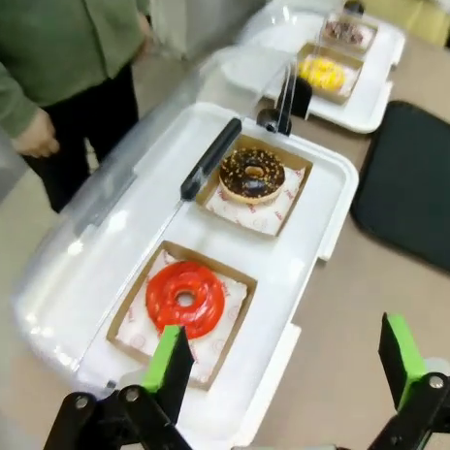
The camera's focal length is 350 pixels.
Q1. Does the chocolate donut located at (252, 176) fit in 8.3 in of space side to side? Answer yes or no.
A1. yes

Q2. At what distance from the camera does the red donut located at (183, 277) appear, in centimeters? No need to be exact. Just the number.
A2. 39

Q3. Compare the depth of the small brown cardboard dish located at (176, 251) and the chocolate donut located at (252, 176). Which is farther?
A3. chocolate donut

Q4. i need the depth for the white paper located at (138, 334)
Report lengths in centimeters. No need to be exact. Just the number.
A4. 39

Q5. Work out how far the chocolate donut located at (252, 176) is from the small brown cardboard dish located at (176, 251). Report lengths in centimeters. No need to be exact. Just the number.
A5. 15

